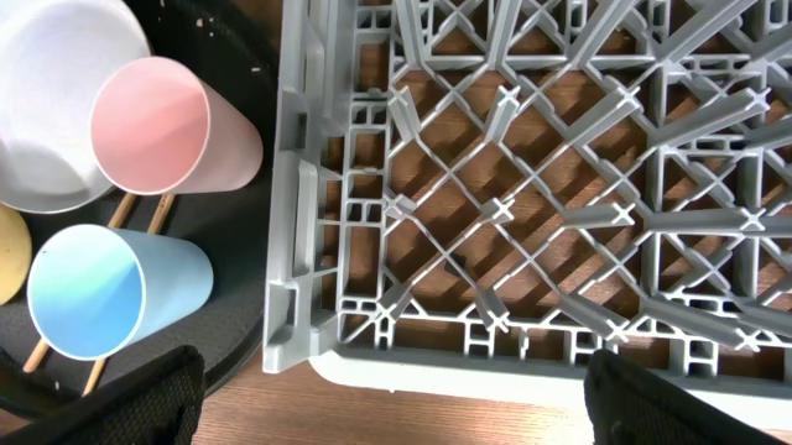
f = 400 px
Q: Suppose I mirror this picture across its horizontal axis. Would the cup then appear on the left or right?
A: left
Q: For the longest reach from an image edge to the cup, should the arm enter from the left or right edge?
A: right
